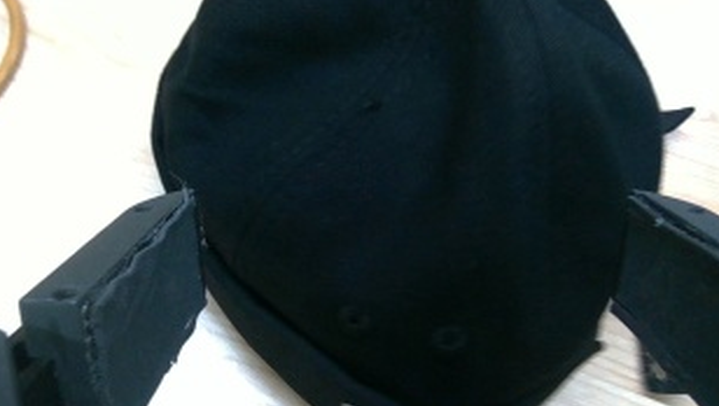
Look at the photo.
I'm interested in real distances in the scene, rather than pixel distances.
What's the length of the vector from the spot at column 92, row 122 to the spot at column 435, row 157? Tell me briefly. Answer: Just about 152 mm.
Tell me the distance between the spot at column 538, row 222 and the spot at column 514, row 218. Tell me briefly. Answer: The distance is about 6 mm.
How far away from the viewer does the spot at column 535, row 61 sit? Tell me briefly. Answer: Roughly 113 mm from the viewpoint.
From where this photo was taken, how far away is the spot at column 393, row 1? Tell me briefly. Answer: The depth is 127 mm.
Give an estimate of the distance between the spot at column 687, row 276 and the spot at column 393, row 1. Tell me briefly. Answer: My estimate is 90 mm.
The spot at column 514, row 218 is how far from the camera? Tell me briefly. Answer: It's 118 mm away.
